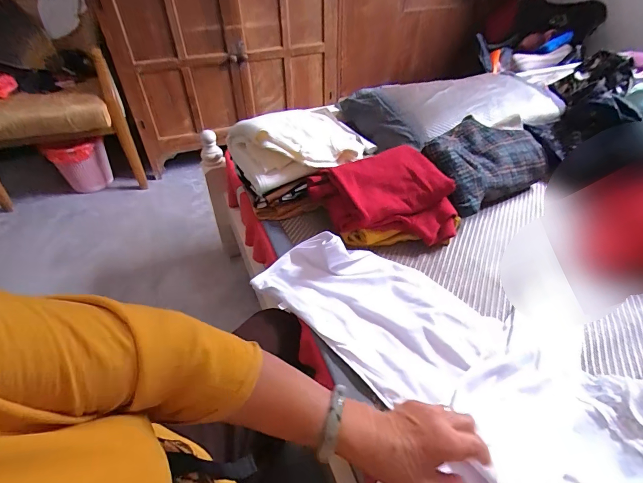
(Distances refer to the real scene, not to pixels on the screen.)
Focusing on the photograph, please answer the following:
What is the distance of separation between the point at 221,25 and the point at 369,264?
102.9 centimetres

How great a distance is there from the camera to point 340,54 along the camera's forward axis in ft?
5.556

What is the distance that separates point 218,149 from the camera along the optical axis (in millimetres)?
1008

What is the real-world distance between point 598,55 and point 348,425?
3.927ft

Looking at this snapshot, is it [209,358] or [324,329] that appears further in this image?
[324,329]

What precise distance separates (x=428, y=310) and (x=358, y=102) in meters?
0.728

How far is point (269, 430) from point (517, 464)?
290mm

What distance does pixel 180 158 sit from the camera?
160.3 centimetres

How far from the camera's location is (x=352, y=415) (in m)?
0.353

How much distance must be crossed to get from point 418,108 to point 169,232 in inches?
40.25

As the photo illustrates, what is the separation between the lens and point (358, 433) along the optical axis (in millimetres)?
341

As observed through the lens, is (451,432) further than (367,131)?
No

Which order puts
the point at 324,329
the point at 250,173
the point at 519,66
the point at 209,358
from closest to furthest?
the point at 209,358 → the point at 324,329 → the point at 250,173 → the point at 519,66

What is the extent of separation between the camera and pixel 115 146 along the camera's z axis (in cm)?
132.3

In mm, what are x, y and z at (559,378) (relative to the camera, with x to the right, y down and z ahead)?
(325, 187, 483)

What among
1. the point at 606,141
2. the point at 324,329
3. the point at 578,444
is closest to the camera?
the point at 578,444

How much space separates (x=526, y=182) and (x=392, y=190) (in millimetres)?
347

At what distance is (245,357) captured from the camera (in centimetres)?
32.4

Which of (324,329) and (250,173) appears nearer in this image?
(324,329)

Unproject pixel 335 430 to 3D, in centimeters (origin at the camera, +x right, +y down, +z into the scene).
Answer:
(1.4, 17.7, 33.2)

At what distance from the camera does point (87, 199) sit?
1423mm

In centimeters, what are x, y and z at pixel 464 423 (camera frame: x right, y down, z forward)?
(14.5, 18.4, 36.0)

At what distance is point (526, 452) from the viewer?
0.412m
